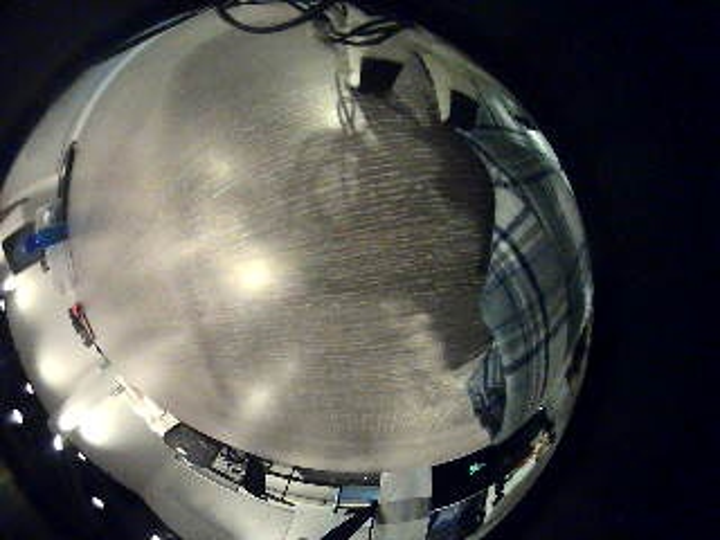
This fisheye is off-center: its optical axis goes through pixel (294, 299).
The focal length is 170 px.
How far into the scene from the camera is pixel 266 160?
0.162ft

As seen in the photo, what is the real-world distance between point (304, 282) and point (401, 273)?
3.5 cm

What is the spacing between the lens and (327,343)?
7.1 cm

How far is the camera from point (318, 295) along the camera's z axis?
0.210ft

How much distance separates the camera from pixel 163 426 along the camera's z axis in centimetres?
124.1

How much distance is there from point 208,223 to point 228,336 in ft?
0.193

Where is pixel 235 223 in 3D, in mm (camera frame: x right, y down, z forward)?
(-23, -31, 62)

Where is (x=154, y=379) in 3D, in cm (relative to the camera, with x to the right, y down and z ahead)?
(-20.6, 11.8, 18.9)

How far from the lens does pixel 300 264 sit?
61 mm

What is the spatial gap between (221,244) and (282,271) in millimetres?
30

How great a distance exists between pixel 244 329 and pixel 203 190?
69 millimetres

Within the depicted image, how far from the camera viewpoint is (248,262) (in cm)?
6.7

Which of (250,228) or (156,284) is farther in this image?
(156,284)

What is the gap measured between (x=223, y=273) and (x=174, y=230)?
0.039 metres

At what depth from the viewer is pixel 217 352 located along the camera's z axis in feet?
0.324

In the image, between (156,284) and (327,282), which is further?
(156,284)

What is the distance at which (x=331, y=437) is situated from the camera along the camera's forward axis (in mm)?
105

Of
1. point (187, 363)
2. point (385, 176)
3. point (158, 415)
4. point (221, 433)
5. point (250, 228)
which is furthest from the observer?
point (158, 415)

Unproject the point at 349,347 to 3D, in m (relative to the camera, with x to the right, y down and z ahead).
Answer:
(0.024, 0.021, 0.069)

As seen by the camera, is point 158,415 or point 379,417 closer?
point 379,417

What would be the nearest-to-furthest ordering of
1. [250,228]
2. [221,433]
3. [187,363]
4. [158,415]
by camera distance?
[250,228], [187,363], [221,433], [158,415]

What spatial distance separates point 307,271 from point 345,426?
10.6 cm

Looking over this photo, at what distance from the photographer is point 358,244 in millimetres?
53
